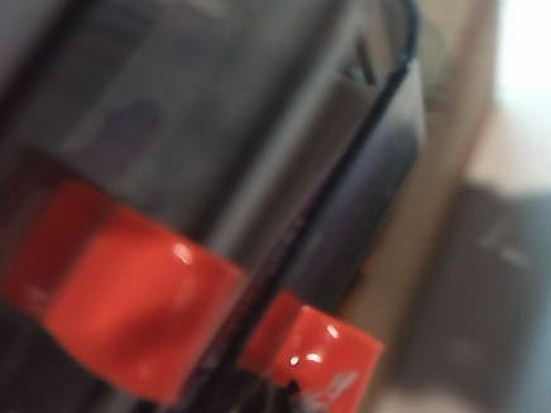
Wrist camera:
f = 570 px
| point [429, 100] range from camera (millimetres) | 149 |
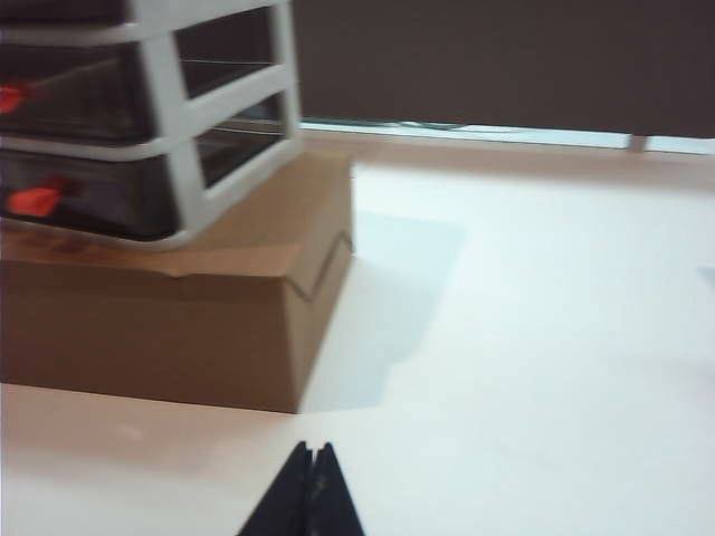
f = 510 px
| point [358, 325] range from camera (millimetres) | 350 |
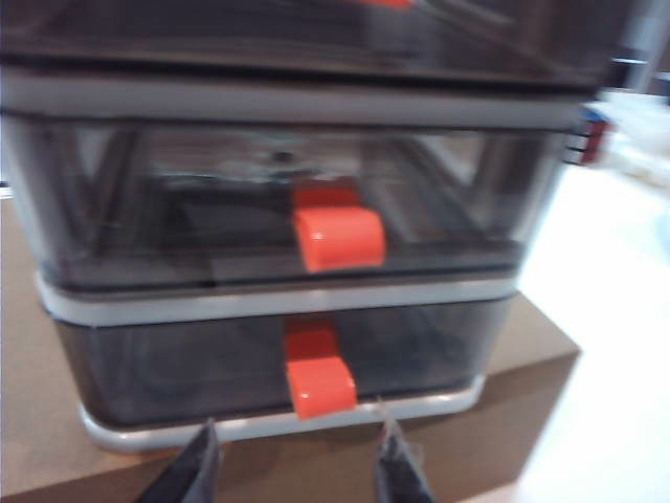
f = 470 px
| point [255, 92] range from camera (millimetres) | 99 |
